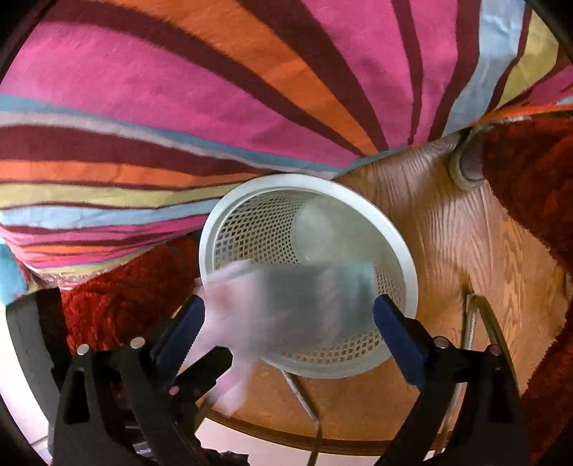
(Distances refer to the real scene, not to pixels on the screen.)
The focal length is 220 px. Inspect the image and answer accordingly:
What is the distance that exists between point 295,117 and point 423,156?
0.344m

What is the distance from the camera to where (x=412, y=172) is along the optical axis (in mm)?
344

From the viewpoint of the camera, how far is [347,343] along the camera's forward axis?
260 millimetres

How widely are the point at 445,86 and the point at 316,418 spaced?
35.68 inches

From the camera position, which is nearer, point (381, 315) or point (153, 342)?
point (153, 342)

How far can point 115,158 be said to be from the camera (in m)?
0.075

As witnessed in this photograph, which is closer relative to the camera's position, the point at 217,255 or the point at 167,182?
the point at 167,182

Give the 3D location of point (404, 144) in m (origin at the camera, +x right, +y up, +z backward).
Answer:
(0.129, 0.104, -0.209)

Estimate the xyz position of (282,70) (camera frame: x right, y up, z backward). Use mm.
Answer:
(-3, 59, -62)

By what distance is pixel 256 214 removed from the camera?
0.957 ft

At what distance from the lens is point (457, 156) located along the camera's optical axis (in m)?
0.281

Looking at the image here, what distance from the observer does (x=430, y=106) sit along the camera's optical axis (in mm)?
105

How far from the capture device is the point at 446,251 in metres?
0.347

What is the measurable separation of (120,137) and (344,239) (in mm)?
396

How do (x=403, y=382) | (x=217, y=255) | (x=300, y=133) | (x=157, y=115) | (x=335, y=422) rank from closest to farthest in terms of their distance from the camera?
(x=157, y=115) → (x=300, y=133) → (x=217, y=255) → (x=403, y=382) → (x=335, y=422)

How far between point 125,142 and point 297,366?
0.969ft

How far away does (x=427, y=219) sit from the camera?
352 mm
